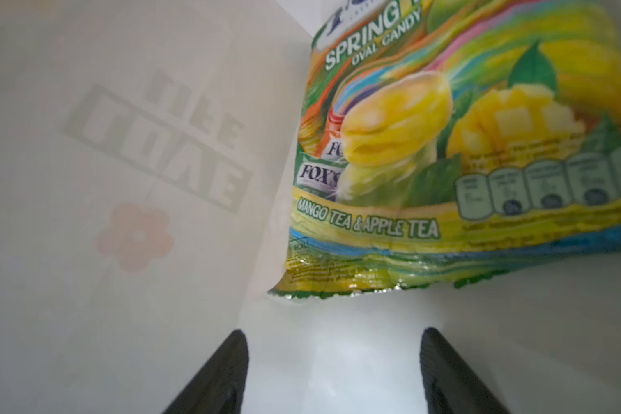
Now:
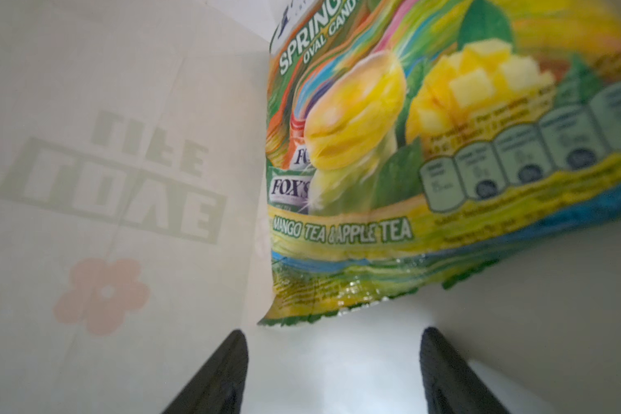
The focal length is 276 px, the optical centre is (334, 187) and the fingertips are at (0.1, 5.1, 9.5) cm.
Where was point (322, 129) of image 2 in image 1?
[361, 128]
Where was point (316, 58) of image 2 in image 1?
[365, 63]
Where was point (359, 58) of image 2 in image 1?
[409, 72]
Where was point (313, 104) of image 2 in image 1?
[355, 104]
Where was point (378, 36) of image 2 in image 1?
[432, 57]
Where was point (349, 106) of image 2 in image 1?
[392, 112]
